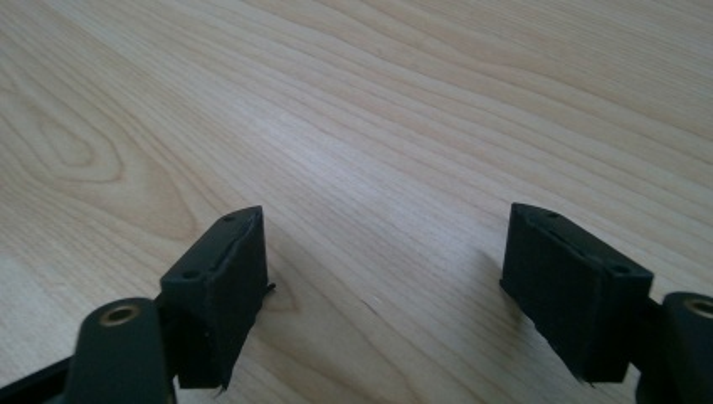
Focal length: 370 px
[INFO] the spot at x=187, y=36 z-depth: 16 centimetres.
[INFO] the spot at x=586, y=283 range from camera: 6 centimetres.
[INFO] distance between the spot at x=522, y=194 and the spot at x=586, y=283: 6 centimetres.
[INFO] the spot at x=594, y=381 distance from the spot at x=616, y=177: 9 centimetres.
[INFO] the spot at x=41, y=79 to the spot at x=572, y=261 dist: 19 centimetres.
